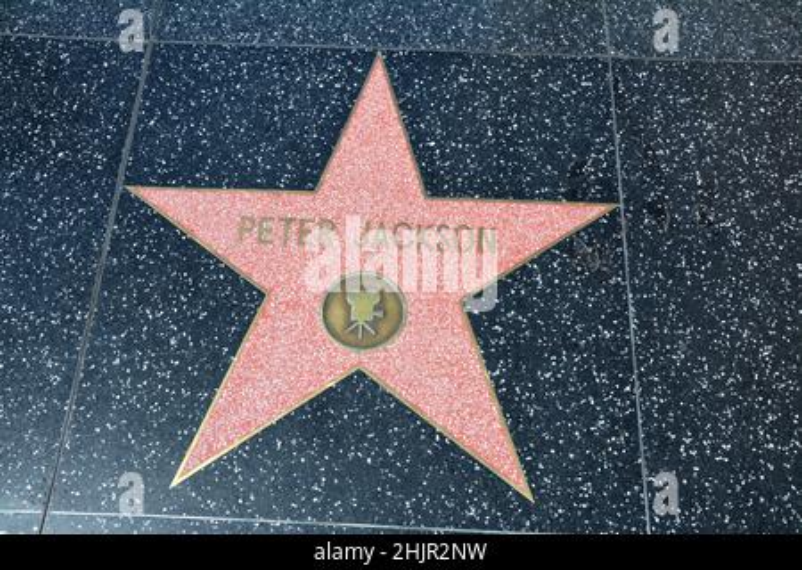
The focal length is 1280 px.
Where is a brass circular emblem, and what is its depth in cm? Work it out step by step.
Pixel: (364, 310)
Edge pixels: (323, 314), (405, 309)
Size in the image = √((405 - 323)² + (314 - 309)²) = 82 px
Actual size ≈ 14.5 cm
Distance = focal length · actual size / size in the image = 1280 · 14.5 / 82 = 226.3 cm
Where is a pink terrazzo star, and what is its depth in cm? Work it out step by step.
Pixel: (294, 307)
Edge pixels: (130, 189), (608, 211)
Size in the image = √((608 - 130)² + (211 - 189)²) = 479 px
Actual size ≈ 85.0 cm
Distance = focal length · actual size / size in the image = 1280 · 85.0 / 479 = 227.1 cm
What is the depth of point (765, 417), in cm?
221.0
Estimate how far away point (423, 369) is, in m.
2.223
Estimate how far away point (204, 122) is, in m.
2.452
